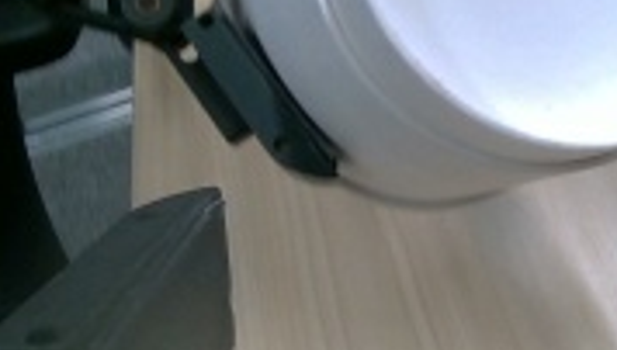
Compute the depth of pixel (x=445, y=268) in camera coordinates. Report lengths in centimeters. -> About 22.0 centimeters.
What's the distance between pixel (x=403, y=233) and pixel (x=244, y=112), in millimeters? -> Roughly 106 millimeters.
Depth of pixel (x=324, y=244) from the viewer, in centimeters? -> Roughly 24.0 centimeters.
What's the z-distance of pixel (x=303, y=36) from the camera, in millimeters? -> The camera is 111 millimeters from pixel (x=303, y=36).
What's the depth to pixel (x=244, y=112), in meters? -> I'd estimate 0.140 meters.
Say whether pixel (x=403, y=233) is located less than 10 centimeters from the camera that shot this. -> No.
